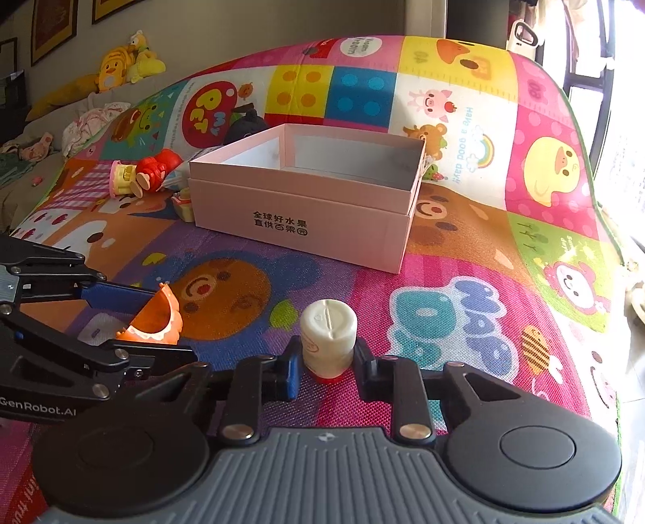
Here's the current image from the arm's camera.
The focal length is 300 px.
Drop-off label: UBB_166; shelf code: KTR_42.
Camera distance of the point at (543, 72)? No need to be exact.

336 millimetres

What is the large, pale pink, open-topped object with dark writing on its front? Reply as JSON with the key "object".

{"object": "box"}

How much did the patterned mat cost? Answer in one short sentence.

The photo can't tell us what the mat cost.

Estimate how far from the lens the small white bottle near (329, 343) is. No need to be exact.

116 millimetres

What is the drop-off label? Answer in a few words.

UBB_166

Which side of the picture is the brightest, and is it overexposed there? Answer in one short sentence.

The right side is brightest, and it is overexposed near the window.

